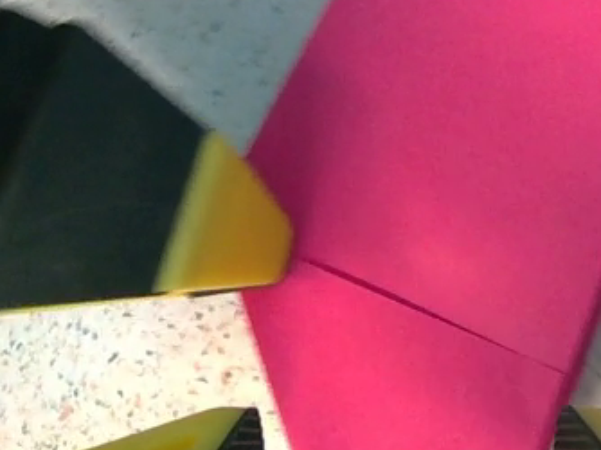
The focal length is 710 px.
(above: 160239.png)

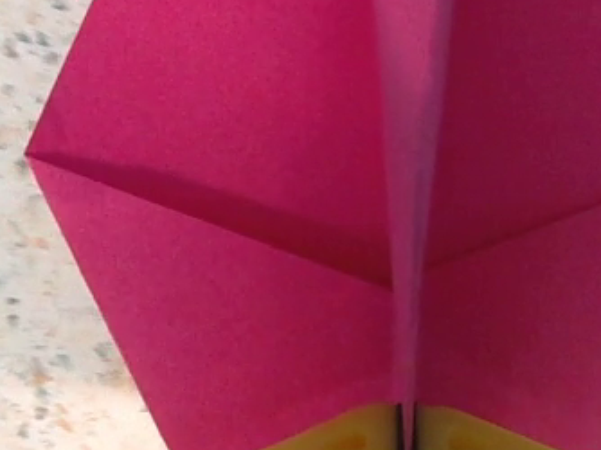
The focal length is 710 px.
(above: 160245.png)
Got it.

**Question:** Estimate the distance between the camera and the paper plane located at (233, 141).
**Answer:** 0.092m.

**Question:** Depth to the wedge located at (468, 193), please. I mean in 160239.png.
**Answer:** 0.170m.

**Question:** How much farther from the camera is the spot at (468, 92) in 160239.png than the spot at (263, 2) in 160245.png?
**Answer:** 0.088m.

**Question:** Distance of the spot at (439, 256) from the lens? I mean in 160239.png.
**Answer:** 0.169m.

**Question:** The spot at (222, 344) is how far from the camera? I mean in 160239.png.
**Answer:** 0.225m.

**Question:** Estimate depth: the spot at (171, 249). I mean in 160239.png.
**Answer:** 0.145m.

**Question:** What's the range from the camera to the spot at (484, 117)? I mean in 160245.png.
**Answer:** 0.085m.

